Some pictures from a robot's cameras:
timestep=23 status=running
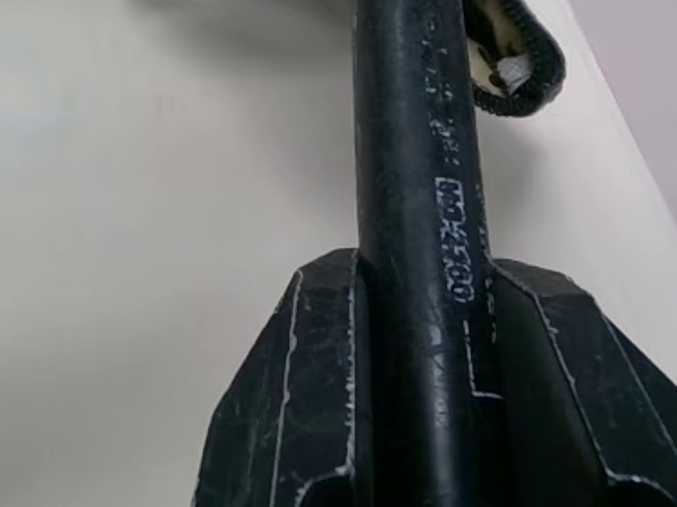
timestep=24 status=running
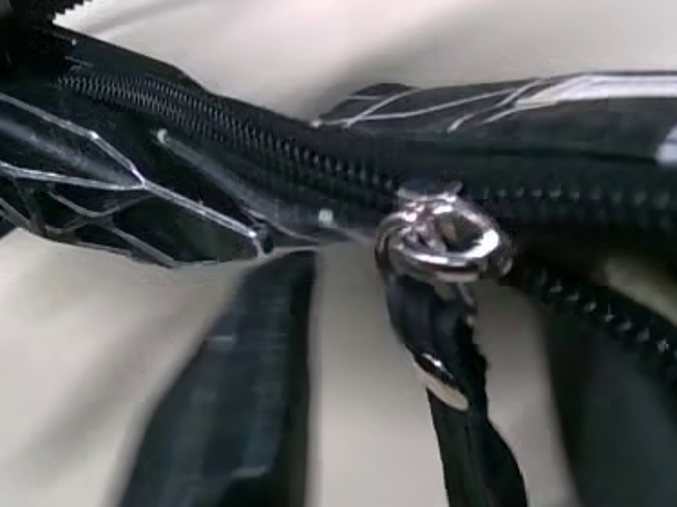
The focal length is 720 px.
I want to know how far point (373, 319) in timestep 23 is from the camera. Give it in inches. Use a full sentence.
The distance from the camera to point (373, 319) in timestep 23 comes out to 3.5in.
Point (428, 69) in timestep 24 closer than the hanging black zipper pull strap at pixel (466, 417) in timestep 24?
no
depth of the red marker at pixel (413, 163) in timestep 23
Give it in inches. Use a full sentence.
The distance from the camera to the red marker at pixel (413, 163) in timestep 23 comes out to 3.7in.
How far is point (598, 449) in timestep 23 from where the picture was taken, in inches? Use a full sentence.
The distance from the camera to point (598, 449) in timestep 23 comes out to 2.4in.
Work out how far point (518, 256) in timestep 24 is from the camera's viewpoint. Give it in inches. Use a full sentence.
Measured from the camera, point (518, 256) in timestep 24 is 2.8in away.
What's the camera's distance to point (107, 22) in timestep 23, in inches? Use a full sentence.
Point (107, 22) in timestep 23 appears at a camera distance of 9.2in.
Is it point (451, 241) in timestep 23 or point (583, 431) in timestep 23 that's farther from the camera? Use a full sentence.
Between point (583, 431) in timestep 23 and point (451, 241) in timestep 23, the one that lies farther from the camera is point (451, 241) in timestep 23.
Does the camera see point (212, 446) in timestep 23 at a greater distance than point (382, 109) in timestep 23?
no
